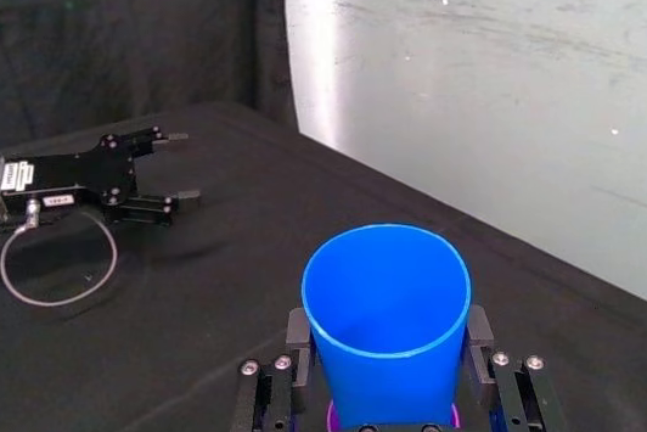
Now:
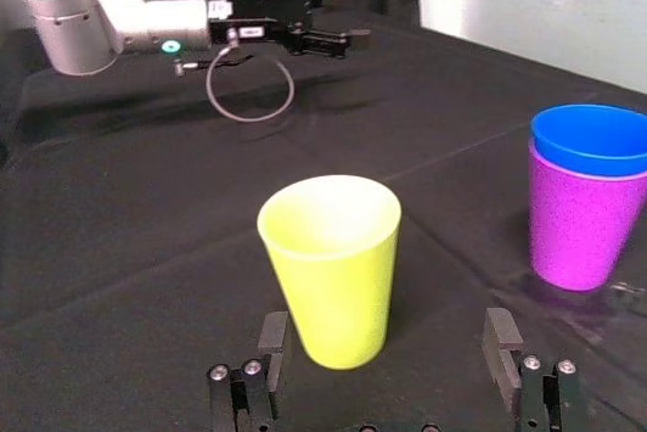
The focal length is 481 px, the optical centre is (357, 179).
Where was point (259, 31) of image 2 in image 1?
[69, 198]
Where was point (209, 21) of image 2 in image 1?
[2, 194]
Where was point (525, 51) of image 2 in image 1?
[397, 137]
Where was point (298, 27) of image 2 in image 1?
[114, 195]
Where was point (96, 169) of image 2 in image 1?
out of view
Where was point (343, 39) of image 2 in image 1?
[168, 206]
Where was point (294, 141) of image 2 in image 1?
[119, 316]
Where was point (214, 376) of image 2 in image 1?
on the gripper
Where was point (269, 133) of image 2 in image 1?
[91, 302]
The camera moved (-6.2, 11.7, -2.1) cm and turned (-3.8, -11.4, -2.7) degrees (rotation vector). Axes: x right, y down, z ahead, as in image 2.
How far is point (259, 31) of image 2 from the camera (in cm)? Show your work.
Match in image 1: (69, 198)
Lens distortion: small
With the camera's turn undone = (69, 198) rotated by (3.8, 11.4, 2.7) degrees = (187, 155)
Disparity in y = 155 - 31 = 124 px
Pixels from centre = 155 - 179 = -24 px
Depth = (focal length * move down - pixels from centre * move ahead) / disparity = (481 * 11.7 - (-24) * (-2.1)) / 124 = (5627.7 - 50.4) / 124 = 5577.3 / 124 = 45.0 cm
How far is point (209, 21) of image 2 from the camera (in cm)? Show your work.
Match in image 1: (2, 194)
Lens distortion: small
With the camera's turn undone = (2, 194) rotated by (3.8, 11.4, 2.7) degrees = (133, 149)
Disparity in y = 149 - 21 = 128 px
Pixels from centre = 149 - 179 = -30 px
Depth = (focal length * move down - pixels from centre * move ahead) / disparity = (481 * 11.7 - (-30) * (-2.1)) / 128 = (5627.7 - 63) / 128 = 5564.7 / 128 = 43.5 cm
